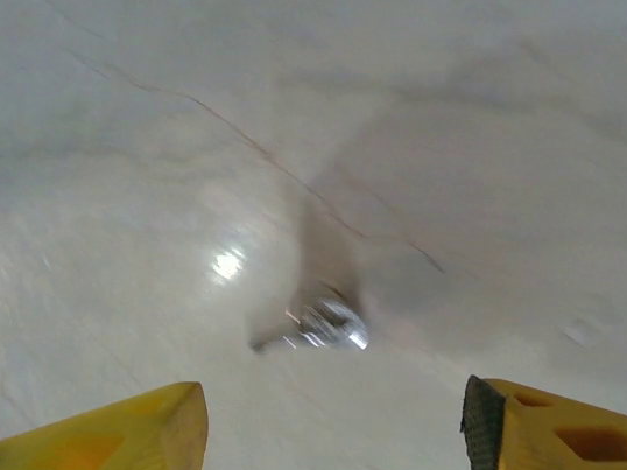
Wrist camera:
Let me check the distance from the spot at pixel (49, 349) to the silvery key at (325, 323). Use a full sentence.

A straight line from the spot at pixel (49, 349) to the silvery key at (325, 323) would be 0.094 m long.

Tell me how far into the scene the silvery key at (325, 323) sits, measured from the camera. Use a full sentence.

The silvery key at (325, 323) lies at roughly 0.125 m from the camera.

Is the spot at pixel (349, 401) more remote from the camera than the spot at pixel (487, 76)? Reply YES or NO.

YES.

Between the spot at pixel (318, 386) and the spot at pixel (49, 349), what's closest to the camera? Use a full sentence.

Measured from the camera, the closer of the spot at pixel (318, 386) and the spot at pixel (49, 349) is the spot at pixel (318, 386).

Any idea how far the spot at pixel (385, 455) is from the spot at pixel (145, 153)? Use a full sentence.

Taking depth into account, the spot at pixel (385, 455) and the spot at pixel (145, 153) are 0.109 m apart.

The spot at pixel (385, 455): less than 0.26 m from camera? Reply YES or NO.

YES.

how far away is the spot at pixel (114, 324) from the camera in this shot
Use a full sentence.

The distance from the camera to the spot at pixel (114, 324) is 0.143 m.

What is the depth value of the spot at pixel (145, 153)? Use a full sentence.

From the lens, the spot at pixel (145, 153) is about 0.124 m away.

